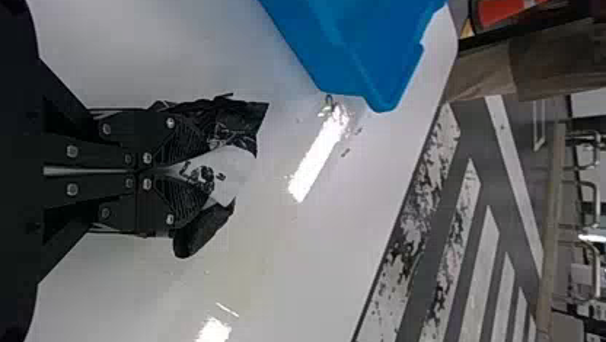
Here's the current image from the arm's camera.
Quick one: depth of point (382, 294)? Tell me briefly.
Looks like 1.78 meters.
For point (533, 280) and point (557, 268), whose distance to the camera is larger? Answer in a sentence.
Point (557, 268) is further.
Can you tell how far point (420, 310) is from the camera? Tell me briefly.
Looks like 2.11 meters.
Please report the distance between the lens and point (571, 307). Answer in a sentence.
The camera is 5.98 meters from point (571, 307).
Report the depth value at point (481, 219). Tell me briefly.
About 3.12 meters.
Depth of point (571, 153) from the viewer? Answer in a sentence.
Its depth is about 6.92 meters.
